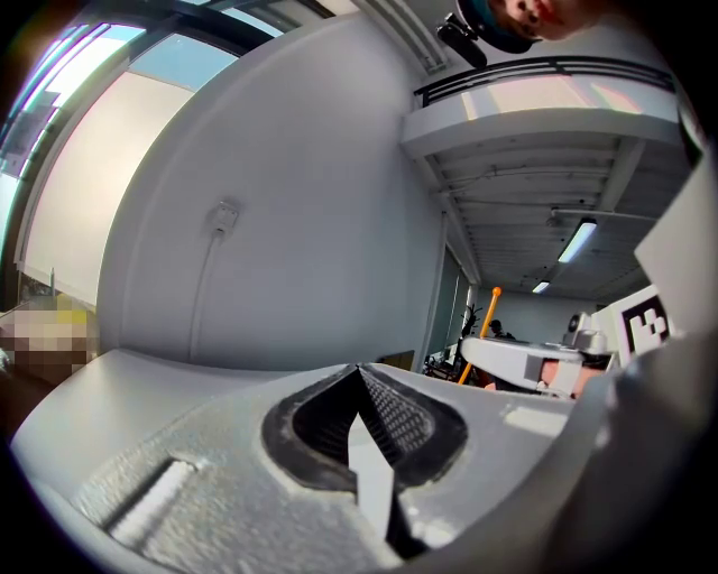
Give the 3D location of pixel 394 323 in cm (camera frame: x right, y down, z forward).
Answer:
(27.2, 29.7, 127.7)

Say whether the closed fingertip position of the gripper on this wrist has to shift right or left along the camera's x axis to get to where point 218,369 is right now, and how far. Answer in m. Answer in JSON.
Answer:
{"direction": "left", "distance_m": 0.484}

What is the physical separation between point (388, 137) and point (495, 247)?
284.8 centimetres

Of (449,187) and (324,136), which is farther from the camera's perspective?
(449,187)

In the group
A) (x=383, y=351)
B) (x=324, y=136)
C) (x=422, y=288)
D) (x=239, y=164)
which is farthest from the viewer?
(x=422, y=288)

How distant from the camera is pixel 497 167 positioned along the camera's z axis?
46.53 inches

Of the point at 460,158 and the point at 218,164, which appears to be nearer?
the point at 218,164

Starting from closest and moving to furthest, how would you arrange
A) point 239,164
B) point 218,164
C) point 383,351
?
point 218,164 → point 239,164 → point 383,351

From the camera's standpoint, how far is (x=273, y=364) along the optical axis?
0.640 m

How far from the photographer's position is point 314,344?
78.5 cm

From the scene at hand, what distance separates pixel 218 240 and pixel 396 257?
1.060 meters

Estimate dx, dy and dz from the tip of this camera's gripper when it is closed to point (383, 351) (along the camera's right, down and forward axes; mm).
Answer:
(170, 440, 1093)

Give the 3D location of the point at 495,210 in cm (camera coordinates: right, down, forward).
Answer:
(178.0, -98.3, 176.1)

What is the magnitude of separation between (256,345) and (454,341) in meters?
4.416

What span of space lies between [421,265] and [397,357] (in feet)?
2.793

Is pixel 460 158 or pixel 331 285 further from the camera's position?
pixel 460 158

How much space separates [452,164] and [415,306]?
1.497m

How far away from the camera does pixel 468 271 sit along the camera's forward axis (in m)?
3.622

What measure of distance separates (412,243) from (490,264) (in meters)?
3.308

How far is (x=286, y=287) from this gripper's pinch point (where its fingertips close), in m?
0.642

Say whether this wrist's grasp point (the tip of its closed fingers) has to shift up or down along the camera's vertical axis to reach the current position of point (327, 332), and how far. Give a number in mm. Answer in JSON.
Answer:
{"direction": "down", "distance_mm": 187}

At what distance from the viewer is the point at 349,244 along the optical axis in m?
0.887

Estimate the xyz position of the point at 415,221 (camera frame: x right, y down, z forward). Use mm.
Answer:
(491, -555, 1382)

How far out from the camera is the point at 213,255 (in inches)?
18.46

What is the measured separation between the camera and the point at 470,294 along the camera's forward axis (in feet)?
13.613

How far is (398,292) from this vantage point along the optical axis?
1272 mm

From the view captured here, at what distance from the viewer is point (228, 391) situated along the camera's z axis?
0.352 m
